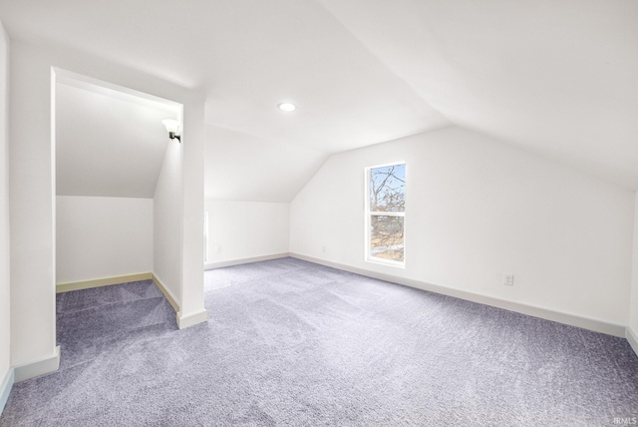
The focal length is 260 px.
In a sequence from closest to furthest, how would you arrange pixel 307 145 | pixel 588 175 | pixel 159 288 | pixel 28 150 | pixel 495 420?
pixel 495 420, pixel 28 150, pixel 588 175, pixel 159 288, pixel 307 145

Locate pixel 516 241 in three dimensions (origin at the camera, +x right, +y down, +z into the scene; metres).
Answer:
(2.05, 0.29, 2.65)

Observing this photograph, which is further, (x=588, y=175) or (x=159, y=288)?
(x=159, y=288)

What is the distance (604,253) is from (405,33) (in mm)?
2565

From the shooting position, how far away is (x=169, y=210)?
286 centimetres

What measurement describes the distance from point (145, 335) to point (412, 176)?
11.2 feet

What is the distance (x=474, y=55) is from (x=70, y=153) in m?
3.78

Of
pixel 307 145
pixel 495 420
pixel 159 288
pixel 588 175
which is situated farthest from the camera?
pixel 307 145

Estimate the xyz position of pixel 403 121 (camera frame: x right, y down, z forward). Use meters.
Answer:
(0.97, -1.07, 2.96)

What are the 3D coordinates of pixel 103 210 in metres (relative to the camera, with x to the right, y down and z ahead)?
(-2.93, -0.05, 3.47)

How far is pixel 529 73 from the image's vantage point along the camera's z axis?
1.11 meters

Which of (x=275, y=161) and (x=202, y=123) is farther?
(x=275, y=161)

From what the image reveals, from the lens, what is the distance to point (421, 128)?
125 inches

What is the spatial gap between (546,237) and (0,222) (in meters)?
4.10

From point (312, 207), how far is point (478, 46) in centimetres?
404

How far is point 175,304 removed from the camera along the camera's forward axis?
265 cm

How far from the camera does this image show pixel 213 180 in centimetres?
402

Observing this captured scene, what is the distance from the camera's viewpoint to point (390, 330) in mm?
2279

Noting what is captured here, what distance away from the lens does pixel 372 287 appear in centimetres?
347

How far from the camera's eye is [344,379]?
5.30 feet

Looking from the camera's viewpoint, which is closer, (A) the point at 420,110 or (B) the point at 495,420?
(B) the point at 495,420

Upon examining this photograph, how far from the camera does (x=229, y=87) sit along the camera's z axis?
222 centimetres

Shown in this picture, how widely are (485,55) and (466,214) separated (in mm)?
2226
